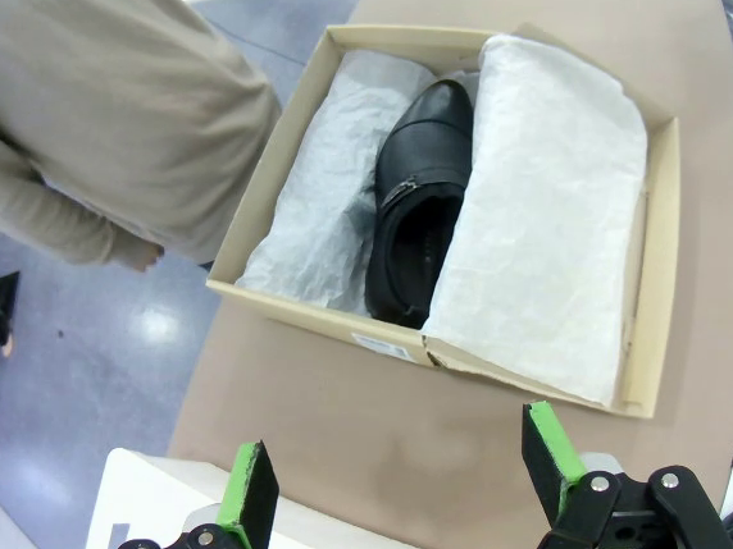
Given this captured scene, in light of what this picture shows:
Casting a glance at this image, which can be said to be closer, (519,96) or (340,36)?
(519,96)

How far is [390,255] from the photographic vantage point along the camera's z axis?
1.377 ft

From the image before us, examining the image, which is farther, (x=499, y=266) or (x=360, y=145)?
(x=360, y=145)

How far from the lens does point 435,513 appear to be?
40.6 cm

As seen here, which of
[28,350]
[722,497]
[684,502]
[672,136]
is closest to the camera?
[684,502]

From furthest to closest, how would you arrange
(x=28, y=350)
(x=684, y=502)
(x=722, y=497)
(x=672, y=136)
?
(x=28, y=350), (x=672, y=136), (x=722, y=497), (x=684, y=502)

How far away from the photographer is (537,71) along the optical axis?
41.6cm

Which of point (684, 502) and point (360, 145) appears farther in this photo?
point (360, 145)

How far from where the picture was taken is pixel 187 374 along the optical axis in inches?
65.62

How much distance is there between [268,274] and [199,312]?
4.670 ft

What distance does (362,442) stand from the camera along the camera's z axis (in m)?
0.449

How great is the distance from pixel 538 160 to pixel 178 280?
170.2 cm

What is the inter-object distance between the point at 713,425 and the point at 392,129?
453 mm

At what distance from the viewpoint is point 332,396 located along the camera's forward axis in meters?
0.473

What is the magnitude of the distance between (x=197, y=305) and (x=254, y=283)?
142.9 centimetres

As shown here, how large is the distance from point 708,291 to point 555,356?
8.27 inches

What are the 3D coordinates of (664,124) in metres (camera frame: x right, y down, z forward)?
(0.342, -0.174, 0.441)

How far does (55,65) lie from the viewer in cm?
39.3

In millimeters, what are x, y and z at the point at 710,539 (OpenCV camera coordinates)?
(70, 53, 64)

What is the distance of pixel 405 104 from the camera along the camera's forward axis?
1.625 feet

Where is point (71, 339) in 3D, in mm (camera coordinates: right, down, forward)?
(-1422, 308, 1920)

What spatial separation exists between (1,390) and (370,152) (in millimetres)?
2680

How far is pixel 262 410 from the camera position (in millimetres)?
489
